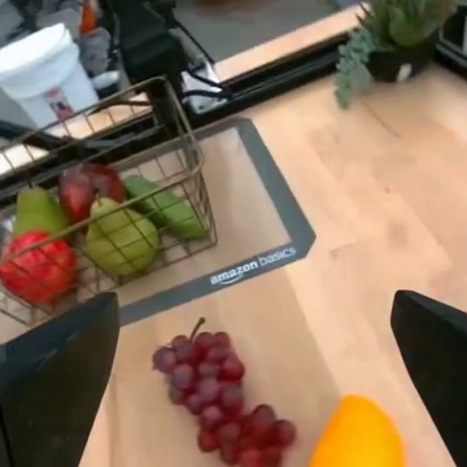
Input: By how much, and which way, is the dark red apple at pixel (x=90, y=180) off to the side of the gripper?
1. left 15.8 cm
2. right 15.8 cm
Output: 1.
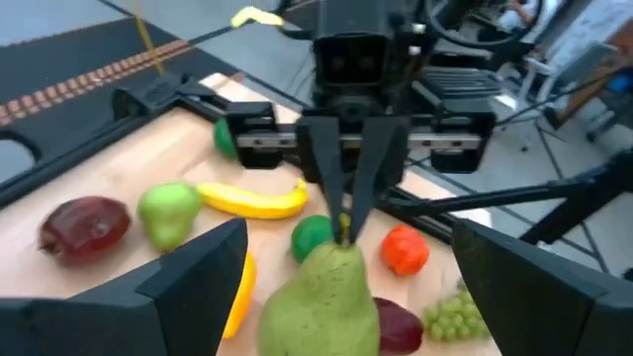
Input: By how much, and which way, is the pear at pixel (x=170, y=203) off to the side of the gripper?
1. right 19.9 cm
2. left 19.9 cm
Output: 2.
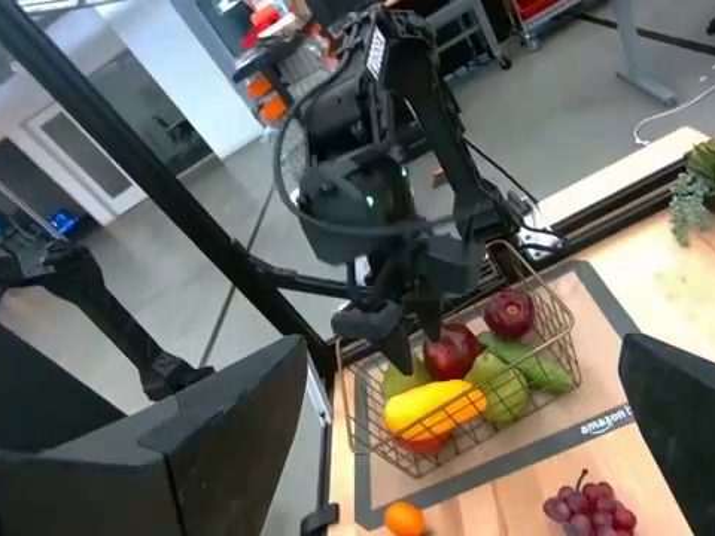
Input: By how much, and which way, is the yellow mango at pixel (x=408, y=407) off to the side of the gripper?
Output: Left 1.9 cm
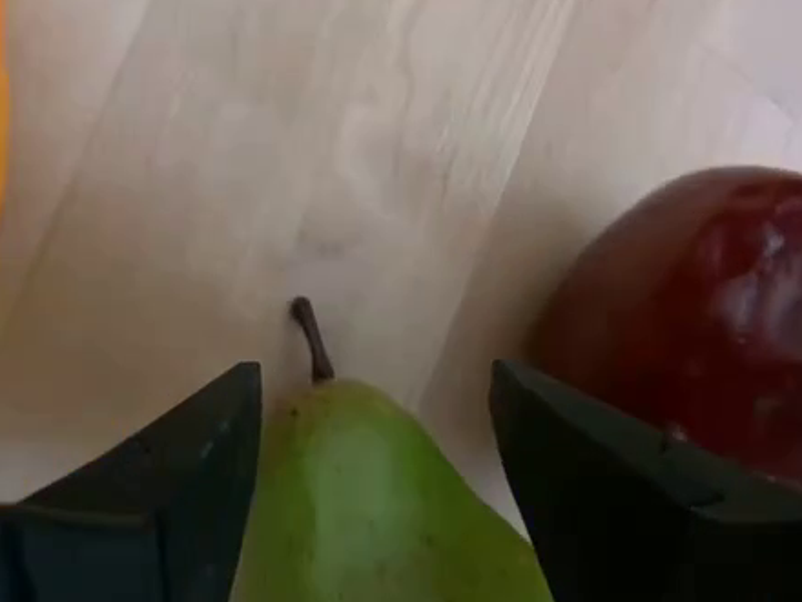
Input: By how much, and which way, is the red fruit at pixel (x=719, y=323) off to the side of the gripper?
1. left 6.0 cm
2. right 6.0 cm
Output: 2.
